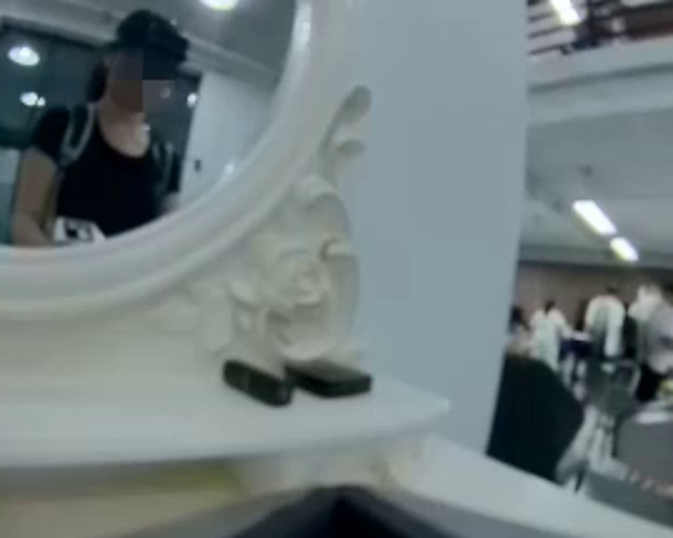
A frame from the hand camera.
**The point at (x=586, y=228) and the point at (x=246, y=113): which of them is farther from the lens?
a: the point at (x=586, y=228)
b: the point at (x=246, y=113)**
a

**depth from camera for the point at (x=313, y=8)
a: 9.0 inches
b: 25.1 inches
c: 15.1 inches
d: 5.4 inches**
c

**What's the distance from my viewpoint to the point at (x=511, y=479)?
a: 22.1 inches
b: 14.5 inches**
b

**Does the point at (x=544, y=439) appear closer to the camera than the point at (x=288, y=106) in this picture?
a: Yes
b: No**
b

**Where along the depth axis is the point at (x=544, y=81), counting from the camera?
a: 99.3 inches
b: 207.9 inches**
a

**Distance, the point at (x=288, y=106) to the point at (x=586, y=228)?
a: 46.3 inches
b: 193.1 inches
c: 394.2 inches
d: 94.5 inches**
b

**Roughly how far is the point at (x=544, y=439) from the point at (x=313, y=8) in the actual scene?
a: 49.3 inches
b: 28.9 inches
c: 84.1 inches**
a

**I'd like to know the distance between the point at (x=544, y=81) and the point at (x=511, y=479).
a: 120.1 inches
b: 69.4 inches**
a

